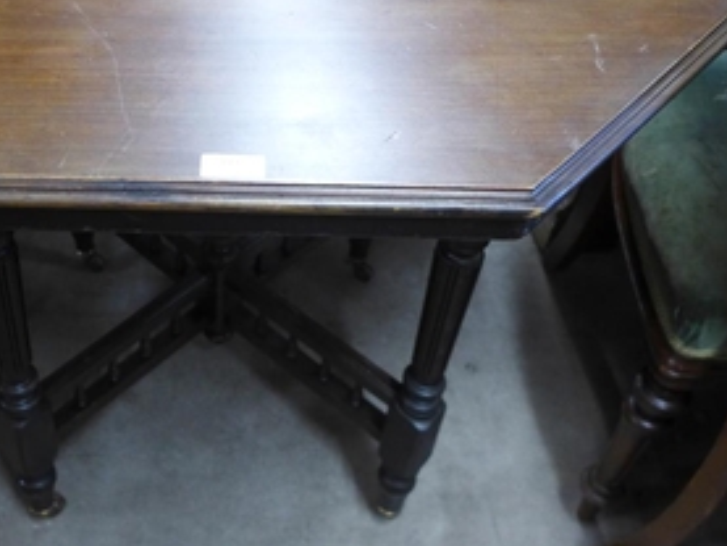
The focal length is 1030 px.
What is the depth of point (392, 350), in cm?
157.6
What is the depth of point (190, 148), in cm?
90.4
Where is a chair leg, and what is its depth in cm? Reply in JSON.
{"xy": [639, 429], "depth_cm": 122.0}
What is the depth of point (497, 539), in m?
1.338
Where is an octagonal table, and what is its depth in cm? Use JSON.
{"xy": [234, 53], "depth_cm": 100.3}
